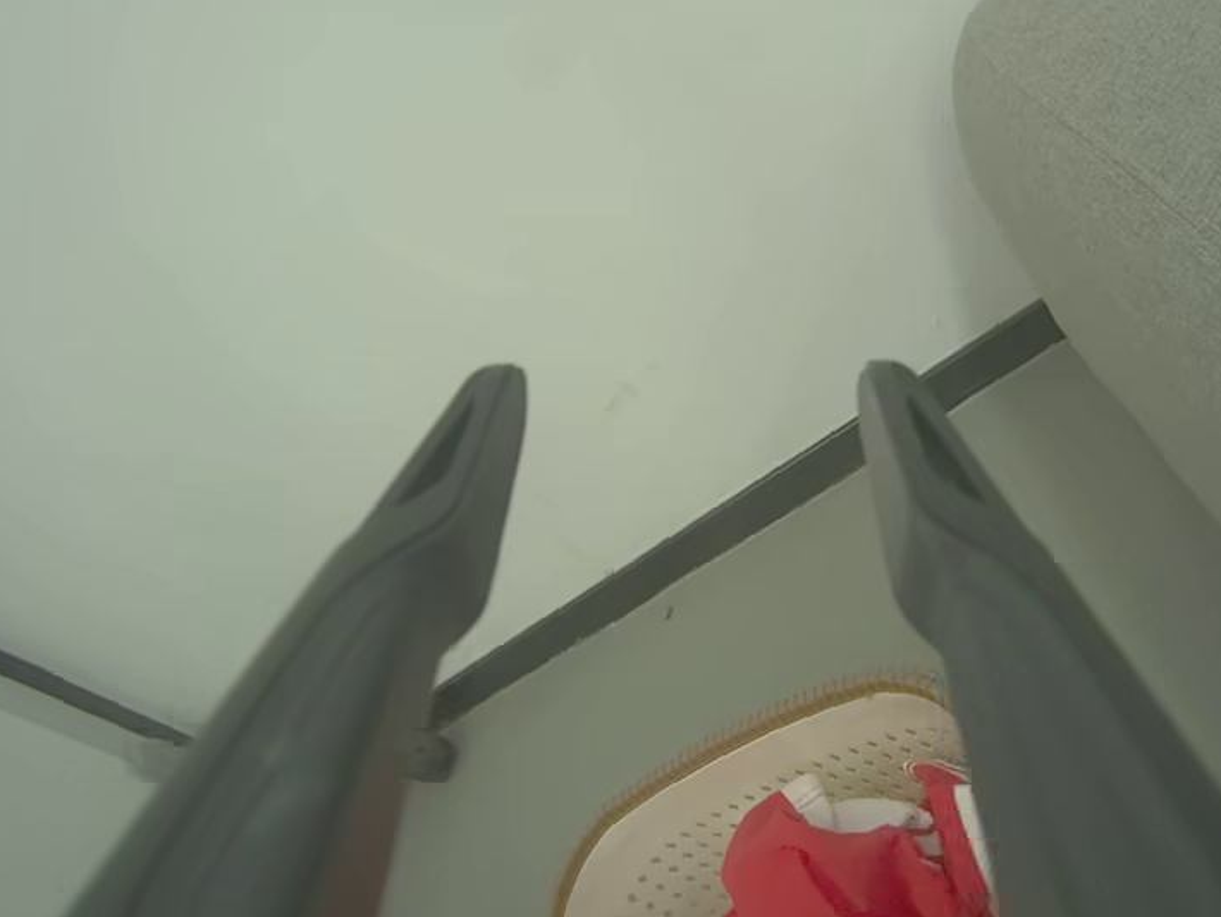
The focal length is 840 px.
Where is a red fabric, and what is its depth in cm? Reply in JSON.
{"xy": [803, 874], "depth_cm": 39.3}
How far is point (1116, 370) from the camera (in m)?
0.380
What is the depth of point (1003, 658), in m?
0.070
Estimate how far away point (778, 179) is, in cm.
58.7
